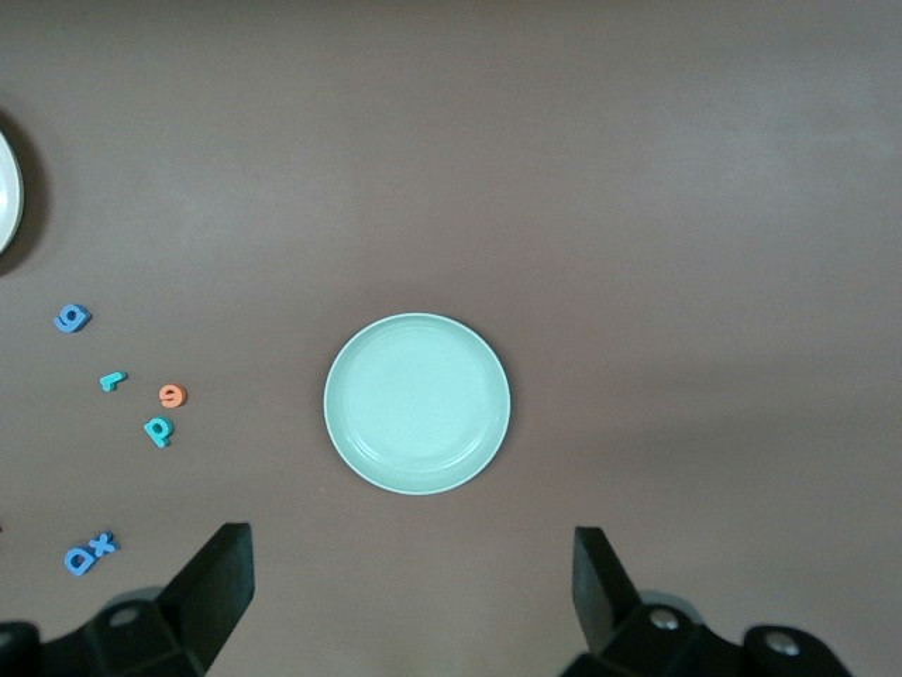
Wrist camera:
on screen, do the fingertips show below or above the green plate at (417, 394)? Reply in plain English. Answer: In the image, the fingertips are below the green plate at (417, 394).
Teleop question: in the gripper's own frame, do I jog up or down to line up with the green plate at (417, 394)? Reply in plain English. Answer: Shift down.
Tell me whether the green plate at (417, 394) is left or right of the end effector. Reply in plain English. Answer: left
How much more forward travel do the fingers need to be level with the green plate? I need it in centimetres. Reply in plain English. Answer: Estimated 43.1 centimeters.
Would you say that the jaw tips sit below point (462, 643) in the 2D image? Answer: No.
